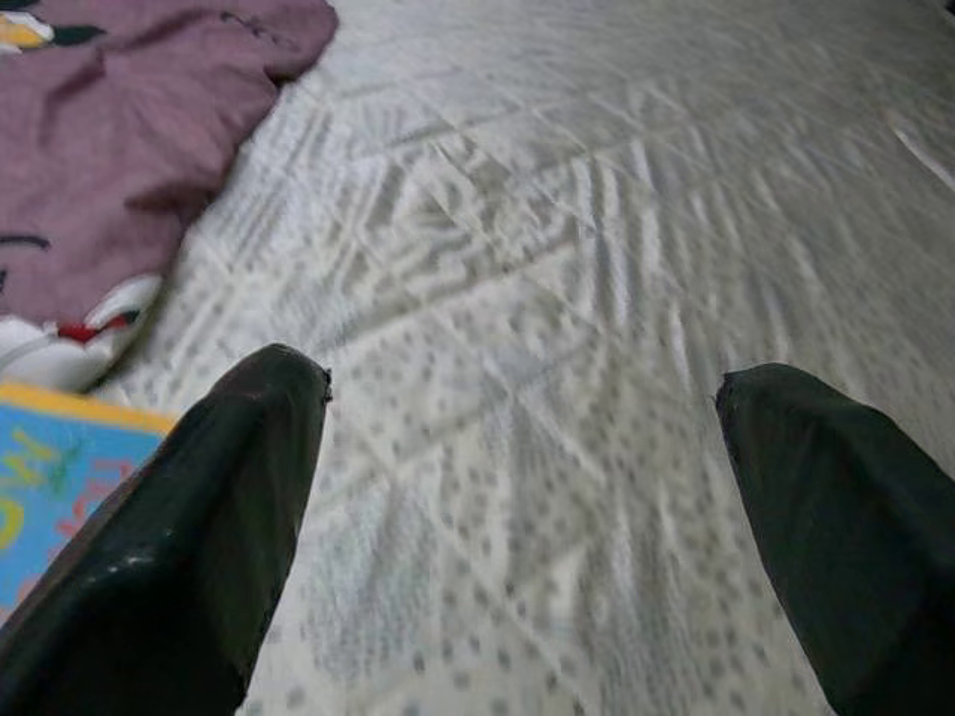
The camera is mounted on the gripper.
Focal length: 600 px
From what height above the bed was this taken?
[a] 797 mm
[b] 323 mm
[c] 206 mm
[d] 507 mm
[b]
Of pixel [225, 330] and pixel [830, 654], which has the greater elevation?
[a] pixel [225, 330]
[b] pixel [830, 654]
[b]
